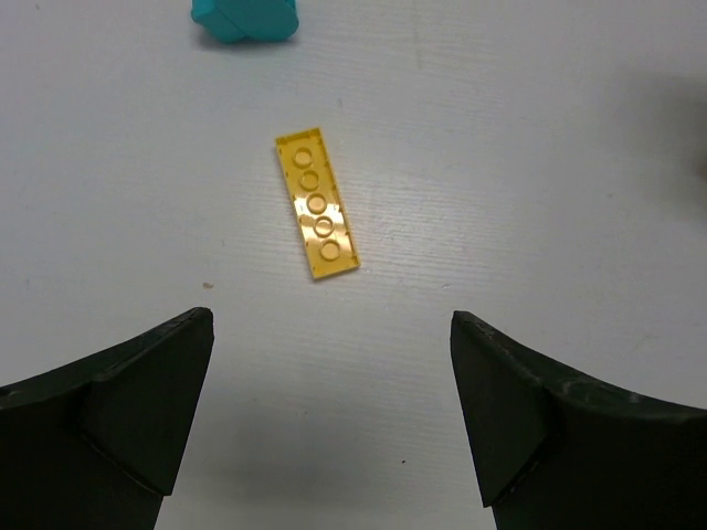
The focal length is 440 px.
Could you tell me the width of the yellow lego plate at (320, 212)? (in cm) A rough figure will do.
3 centimetres

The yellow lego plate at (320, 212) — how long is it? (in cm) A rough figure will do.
10 centimetres

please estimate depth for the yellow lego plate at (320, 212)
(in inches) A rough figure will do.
11 inches

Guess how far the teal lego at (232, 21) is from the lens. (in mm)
275 millimetres

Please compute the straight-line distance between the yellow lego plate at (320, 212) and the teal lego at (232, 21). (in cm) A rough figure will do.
13 centimetres

